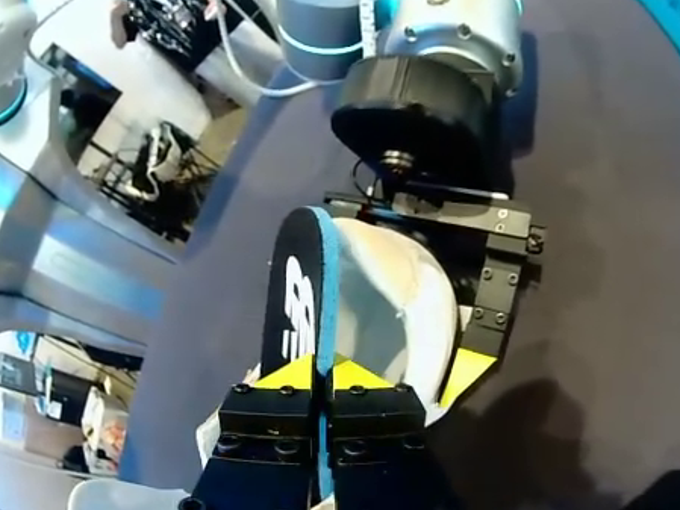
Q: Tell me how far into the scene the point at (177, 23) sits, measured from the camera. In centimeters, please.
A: 101.8 cm
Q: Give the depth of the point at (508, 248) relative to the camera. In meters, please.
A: 0.138 m
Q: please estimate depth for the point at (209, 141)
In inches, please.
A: 101.7 in
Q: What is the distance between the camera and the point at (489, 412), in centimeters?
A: 16.0 cm
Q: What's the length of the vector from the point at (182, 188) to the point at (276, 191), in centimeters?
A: 215.9 cm
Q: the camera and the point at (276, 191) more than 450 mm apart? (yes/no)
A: no
